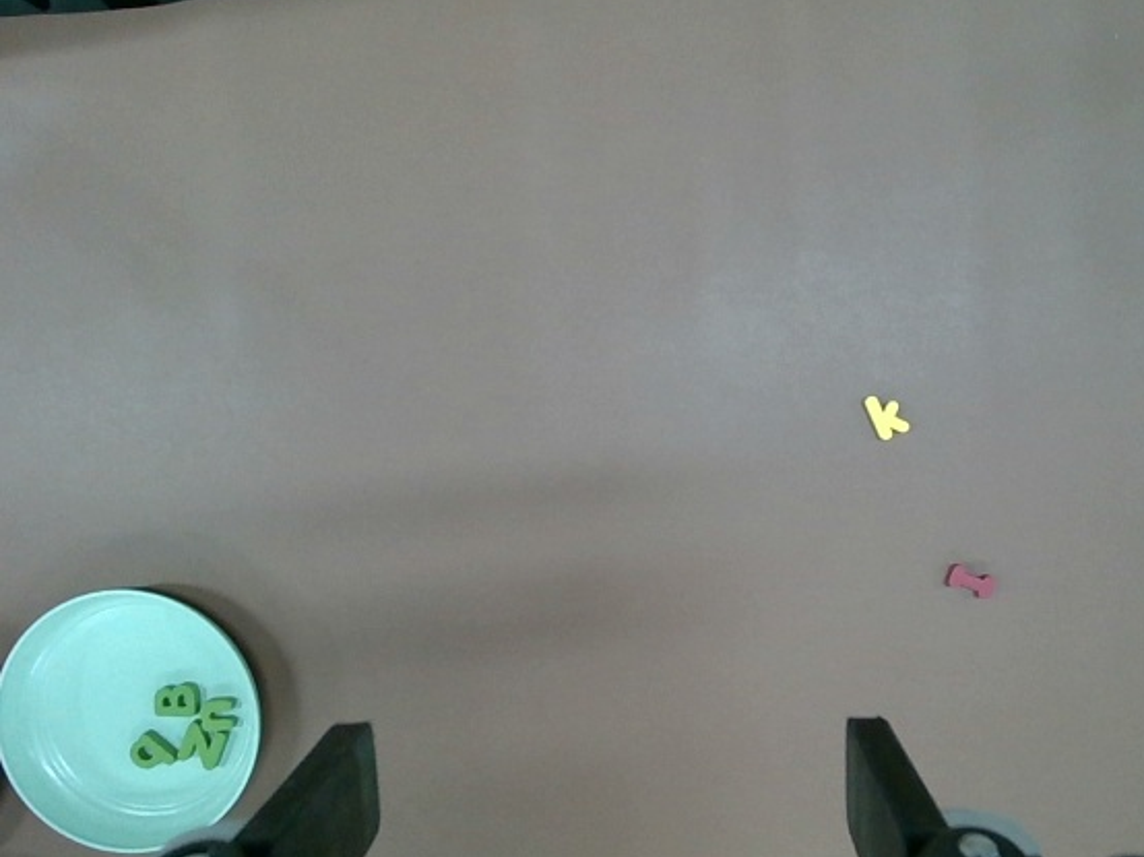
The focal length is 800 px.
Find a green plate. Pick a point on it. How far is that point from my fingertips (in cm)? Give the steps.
Where the fingertips would meet: pixel (612, 732), depth ≈ 16.4 cm
Green plate: pixel (85, 674), depth ≈ 60.4 cm
Ahead = object depth − fingertip depth = 60.4 − 16.4 = 44.0 cm
Right of the fingertips ≈ -43.1 cm
Down from the fingertips ≈ 11.8 cm
Straight-line distance = √(ahead² + right² + down²) = √(44.0² + (-43.1)² + 11.8²) = 62.7 cm
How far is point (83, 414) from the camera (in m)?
0.60
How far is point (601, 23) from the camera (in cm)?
57.3
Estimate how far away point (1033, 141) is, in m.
0.57
